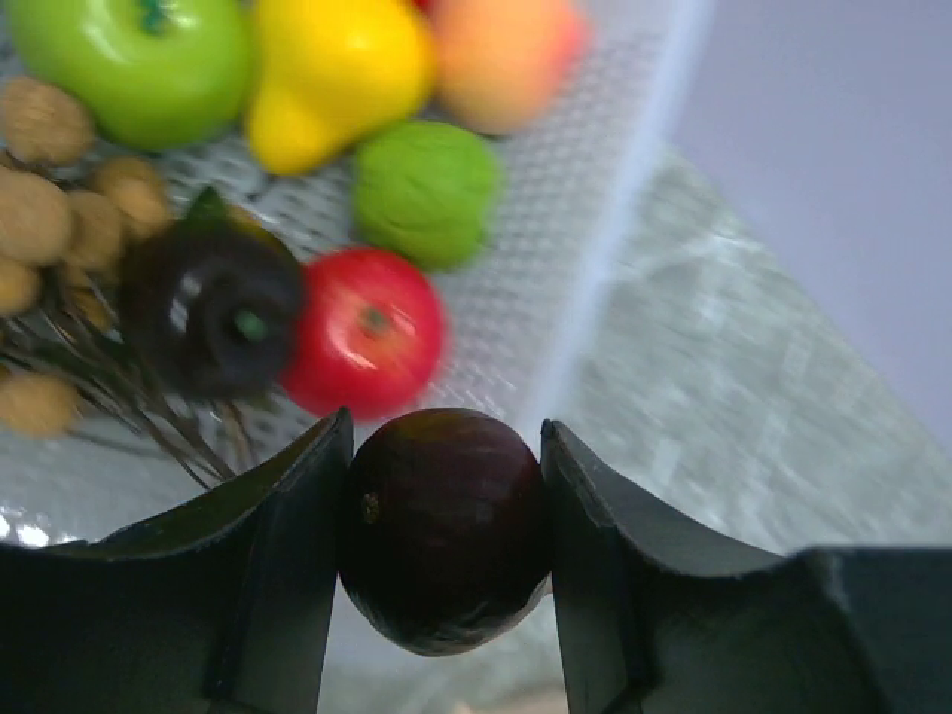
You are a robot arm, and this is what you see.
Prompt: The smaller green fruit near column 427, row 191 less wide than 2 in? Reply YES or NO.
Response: NO.

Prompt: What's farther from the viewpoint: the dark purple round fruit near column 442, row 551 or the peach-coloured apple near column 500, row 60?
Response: The peach-coloured apple is the more distant one.

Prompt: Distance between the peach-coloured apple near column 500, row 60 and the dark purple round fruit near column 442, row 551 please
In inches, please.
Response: Somewhere around 8.9 in.

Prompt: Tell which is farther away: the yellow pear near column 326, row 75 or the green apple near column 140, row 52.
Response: the yellow pear

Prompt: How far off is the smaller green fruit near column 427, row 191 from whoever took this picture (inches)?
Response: 9.7 in.

